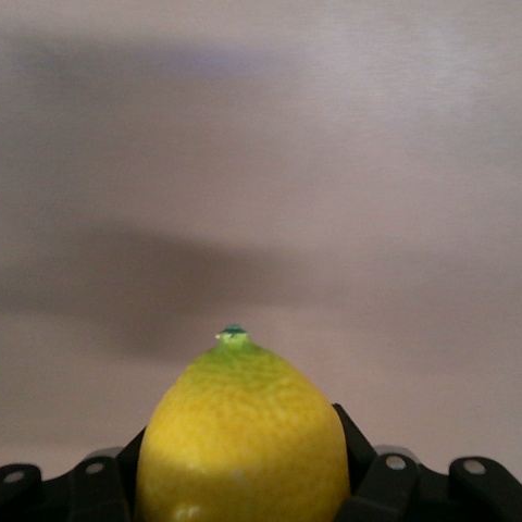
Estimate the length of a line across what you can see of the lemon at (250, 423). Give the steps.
Physical size ≈ 5.3 cm
Edges: (148, 423), (340, 423)
Size in the image = 340 - 148 = 192 px
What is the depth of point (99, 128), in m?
0.206
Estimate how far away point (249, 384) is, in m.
0.108
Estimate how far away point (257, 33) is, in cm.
19.4
